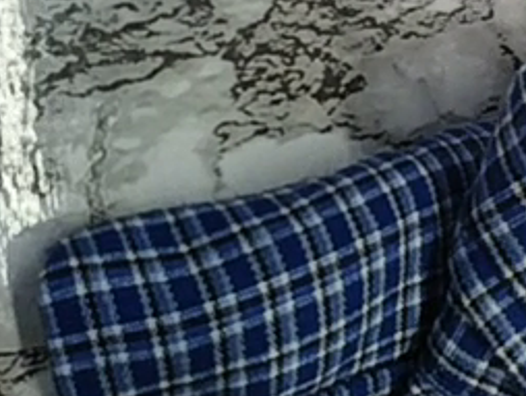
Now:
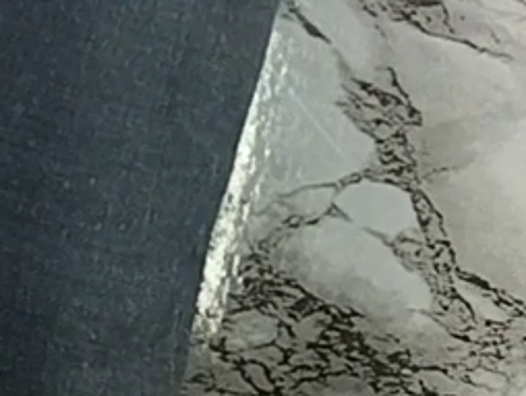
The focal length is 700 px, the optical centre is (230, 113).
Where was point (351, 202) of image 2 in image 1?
out of view
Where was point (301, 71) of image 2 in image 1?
out of view
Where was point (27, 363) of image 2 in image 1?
out of view
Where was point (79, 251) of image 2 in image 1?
out of view
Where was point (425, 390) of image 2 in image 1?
out of view
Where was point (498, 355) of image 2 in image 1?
out of view
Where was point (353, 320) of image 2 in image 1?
out of view
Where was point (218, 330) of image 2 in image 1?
out of view
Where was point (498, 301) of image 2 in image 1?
out of view
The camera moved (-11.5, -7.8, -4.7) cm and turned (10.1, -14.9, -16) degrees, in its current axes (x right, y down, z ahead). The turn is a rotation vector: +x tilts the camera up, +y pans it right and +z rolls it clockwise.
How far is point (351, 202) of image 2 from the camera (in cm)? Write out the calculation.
Same point in image 1: out of view, so can't triangulate
Estimated depth ≈ 13.7 cm
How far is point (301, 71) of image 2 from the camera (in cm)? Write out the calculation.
Same point in image 1: out of view, so can't triangulate
Estimated depth ≈ 13.8 cm
